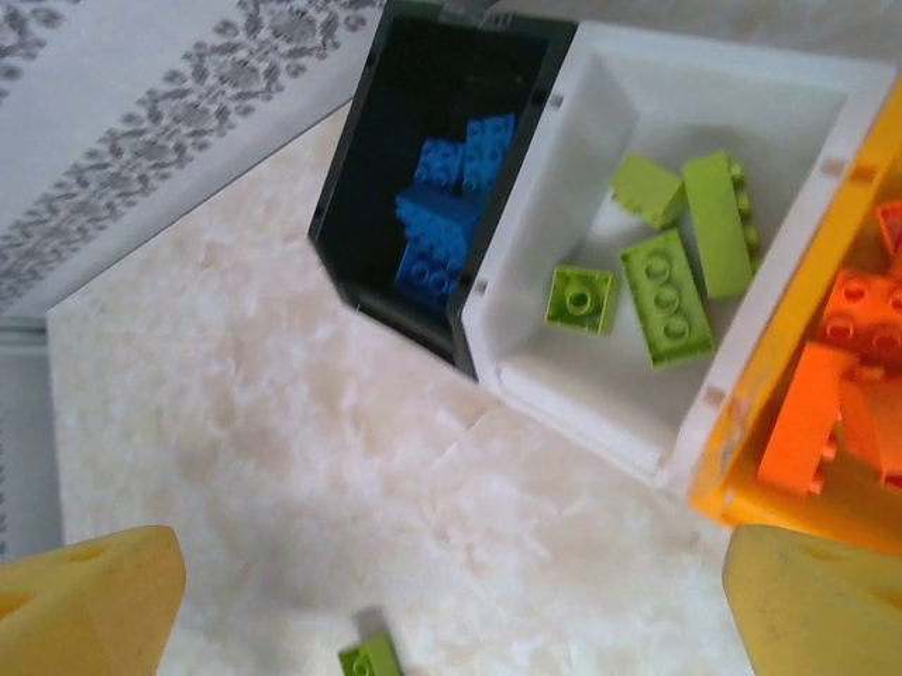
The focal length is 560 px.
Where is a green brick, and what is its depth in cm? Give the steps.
Position in the image: (656, 264)
Edge pixels: (648, 239), (685, 359)
Size in pixels = √((685 - 648)² + (359 - 239)²) = 126 px
Physical size ≈ 6.4 cm
Distance = focal length × physical size / size in pixels = 560 × 6.4 / 126 = 28.4 cm
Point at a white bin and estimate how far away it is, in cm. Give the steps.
Position in the image: (674, 99)
Edge pixels: (551, 425), (741, 45)
Size in pixels = √((741 - 551)² + (425 - 45)²) = 425 px
Physical size ≈ 18.4 cm
Distance = focal length × physical size / size in pixels = 560 × 18.4 / 425 = 24.2 cm
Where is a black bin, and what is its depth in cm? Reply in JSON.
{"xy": [443, 69], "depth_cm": 33.8}
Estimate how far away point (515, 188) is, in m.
0.26
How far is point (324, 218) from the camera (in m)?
0.32
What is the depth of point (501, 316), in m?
0.28
